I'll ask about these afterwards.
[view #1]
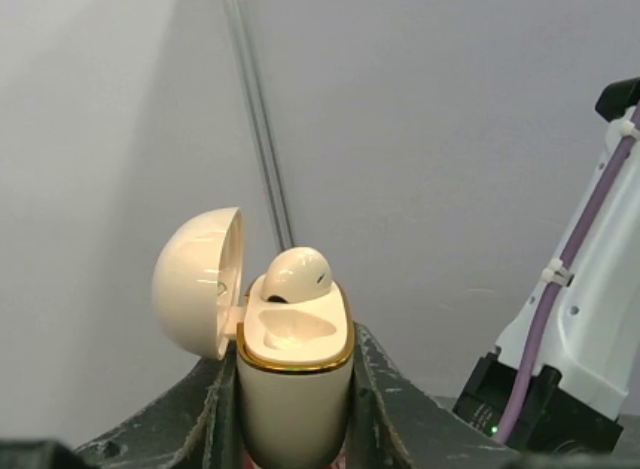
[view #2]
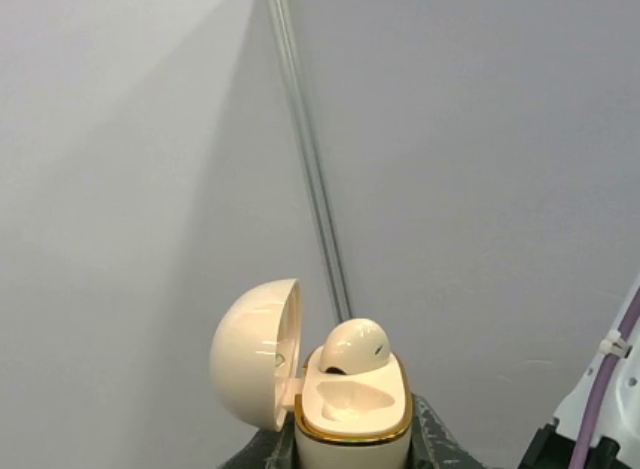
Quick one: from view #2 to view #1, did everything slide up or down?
up

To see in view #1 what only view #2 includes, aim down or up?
up

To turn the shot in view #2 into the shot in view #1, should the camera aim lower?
yes

